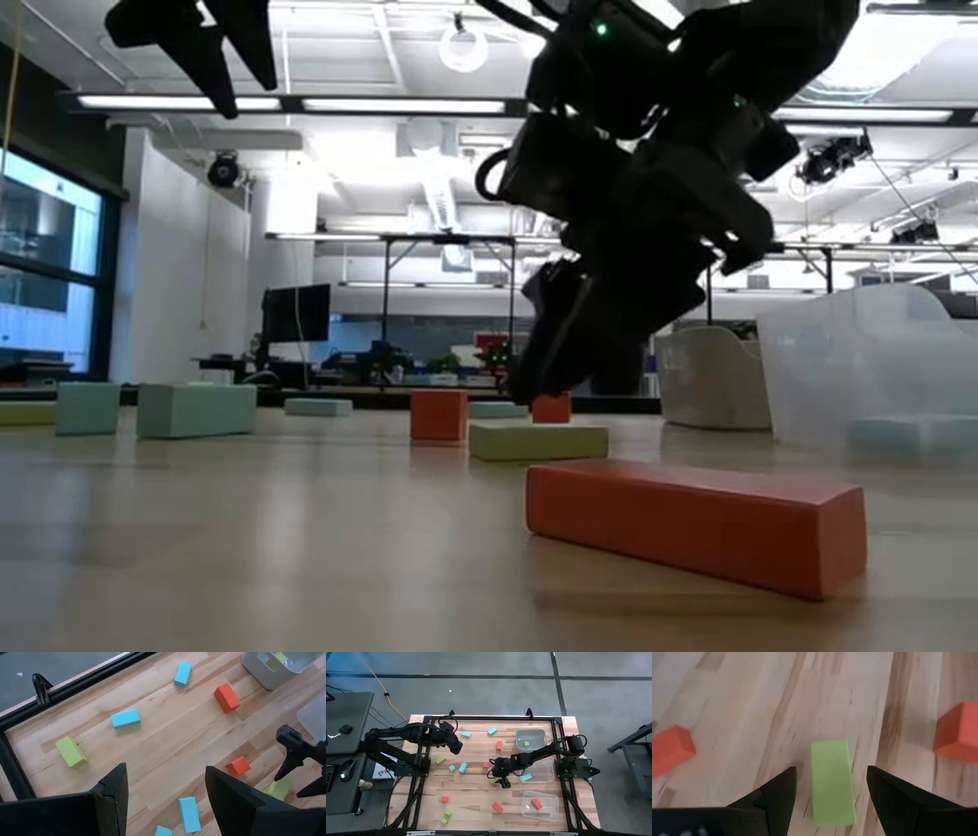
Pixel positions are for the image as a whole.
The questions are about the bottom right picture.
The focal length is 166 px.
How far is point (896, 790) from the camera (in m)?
0.07
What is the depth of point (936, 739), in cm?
13.3
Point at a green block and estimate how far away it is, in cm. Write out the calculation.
Position in the image: (829, 782)
Edges: (829, 741), (834, 826)
Span in the image = √((834 - 829)² + (826 - 741)²) = 85 px
Real span ≈ 6.1 cm
Depth = focal length · real span / span in the image = 166 · 6.1 / 85 = 11.9 cm
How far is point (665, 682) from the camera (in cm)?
18.8
